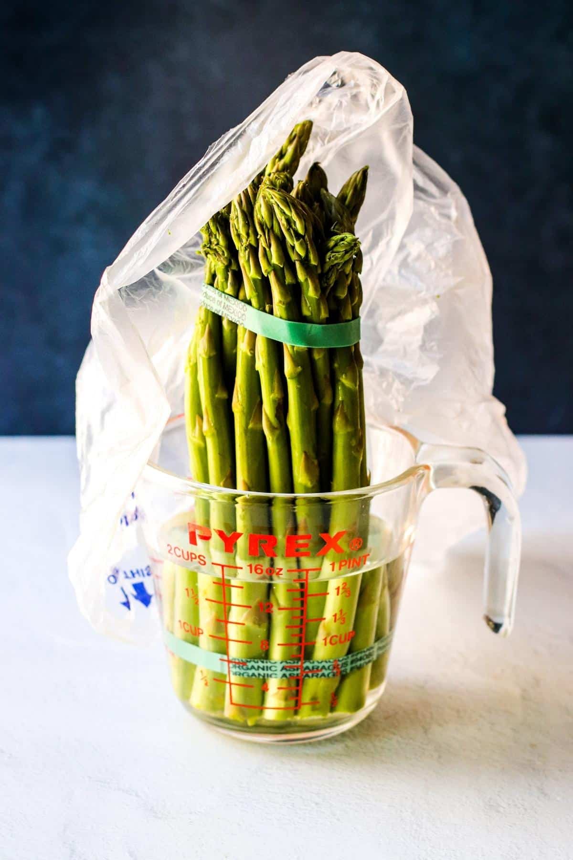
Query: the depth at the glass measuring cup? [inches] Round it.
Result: Roughly 21 inches.
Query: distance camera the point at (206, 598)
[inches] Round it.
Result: Roughly 22 inches.
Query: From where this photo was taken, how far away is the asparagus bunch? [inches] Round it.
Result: Roughly 21 inches.
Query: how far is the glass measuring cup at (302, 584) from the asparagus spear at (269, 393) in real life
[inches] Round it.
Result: Roughly 3 inches.
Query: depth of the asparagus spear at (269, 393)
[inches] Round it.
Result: Roughly 21 inches.
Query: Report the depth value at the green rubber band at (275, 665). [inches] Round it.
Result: Roughly 21 inches.
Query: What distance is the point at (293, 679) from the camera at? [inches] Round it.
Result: Roughly 22 inches.
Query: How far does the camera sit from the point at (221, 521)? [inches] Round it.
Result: Roughly 21 inches.
